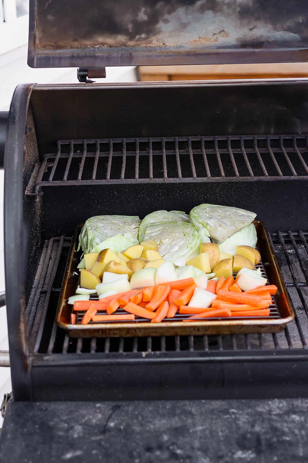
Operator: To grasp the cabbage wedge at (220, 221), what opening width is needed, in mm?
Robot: That'd be about 80 mm.
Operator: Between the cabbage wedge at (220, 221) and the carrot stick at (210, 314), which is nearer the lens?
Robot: The carrot stick sits closer.
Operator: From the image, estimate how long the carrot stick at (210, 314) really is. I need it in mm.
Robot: I'd say 86 mm.
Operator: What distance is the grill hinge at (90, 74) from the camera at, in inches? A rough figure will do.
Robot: 52 in from the camera.
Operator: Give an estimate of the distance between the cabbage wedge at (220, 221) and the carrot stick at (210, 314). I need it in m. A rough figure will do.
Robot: The distance is about 0.30 m.
